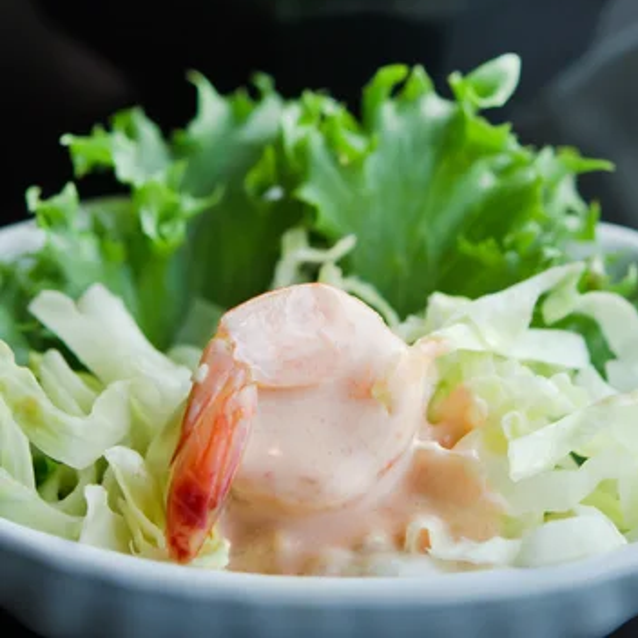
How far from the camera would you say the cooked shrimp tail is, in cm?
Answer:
36.8 cm
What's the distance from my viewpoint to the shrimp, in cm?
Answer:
37.8 cm
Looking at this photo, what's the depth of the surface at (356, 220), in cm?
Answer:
43.3 cm
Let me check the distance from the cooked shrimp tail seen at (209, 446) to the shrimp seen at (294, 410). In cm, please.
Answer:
1.6 cm
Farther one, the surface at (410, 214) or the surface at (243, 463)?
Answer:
the surface at (410, 214)
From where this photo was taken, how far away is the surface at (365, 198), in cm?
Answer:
43.3 cm
